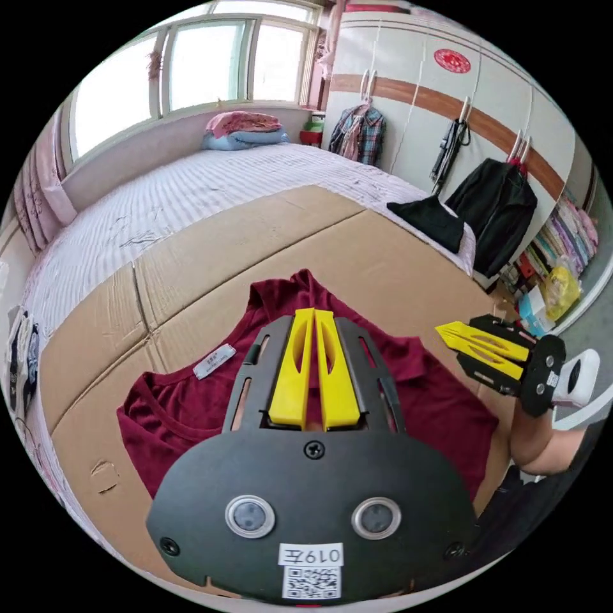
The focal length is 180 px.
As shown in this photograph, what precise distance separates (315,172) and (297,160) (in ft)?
1.38

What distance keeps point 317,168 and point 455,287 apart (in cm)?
138.2

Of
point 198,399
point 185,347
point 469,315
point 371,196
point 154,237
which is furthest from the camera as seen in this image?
point 371,196

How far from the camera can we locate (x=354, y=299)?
501 mm

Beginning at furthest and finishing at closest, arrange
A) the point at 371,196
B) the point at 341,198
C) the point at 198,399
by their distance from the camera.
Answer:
the point at 371,196 → the point at 341,198 → the point at 198,399

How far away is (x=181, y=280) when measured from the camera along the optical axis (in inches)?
18.37

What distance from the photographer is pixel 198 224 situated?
2.024 ft

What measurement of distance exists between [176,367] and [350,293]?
49.4 cm

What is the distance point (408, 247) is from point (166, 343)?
0.92m

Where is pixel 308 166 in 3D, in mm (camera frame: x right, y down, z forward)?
(-16, -1231, 1253)

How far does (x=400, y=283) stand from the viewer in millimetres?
560

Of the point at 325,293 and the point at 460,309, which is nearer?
the point at 325,293

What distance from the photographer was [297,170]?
3.844ft

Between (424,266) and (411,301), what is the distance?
0.771 feet

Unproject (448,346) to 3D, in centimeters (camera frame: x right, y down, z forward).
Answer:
(42.4, 10.7, 44.9)

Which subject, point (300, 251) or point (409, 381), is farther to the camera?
point (300, 251)

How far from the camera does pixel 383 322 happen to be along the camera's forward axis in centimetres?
47.1

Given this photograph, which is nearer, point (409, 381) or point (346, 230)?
point (409, 381)

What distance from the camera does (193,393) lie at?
310mm

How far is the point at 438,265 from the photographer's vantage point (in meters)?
0.65

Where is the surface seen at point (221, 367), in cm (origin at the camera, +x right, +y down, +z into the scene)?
(-19.0, 12.0, 34.8)

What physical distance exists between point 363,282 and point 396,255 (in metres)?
0.24

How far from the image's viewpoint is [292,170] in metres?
1.16
